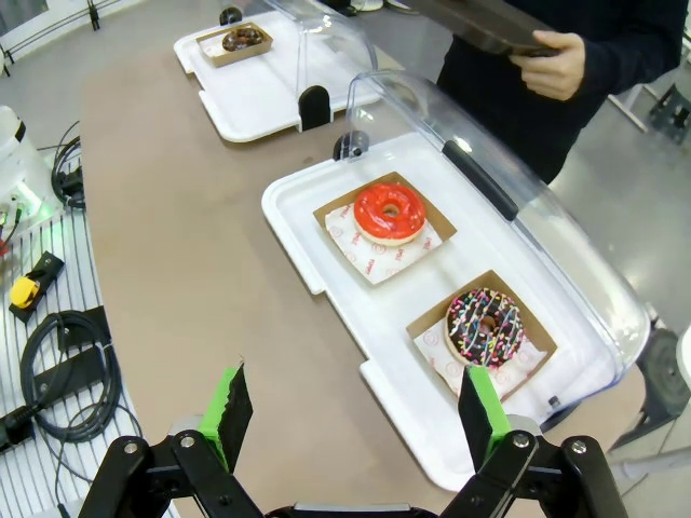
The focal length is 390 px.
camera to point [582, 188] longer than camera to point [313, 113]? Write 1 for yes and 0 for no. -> 1
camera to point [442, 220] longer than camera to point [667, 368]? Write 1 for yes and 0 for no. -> 0
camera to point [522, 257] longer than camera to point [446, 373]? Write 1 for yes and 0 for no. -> 1
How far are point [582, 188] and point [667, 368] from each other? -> It comes to 122.4 cm.
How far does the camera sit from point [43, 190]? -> Maybe 67.7 cm.
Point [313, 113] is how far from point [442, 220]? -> Roughly 28.1 cm in a straight line.
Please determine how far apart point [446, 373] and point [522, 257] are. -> Estimated: 21.4 cm.
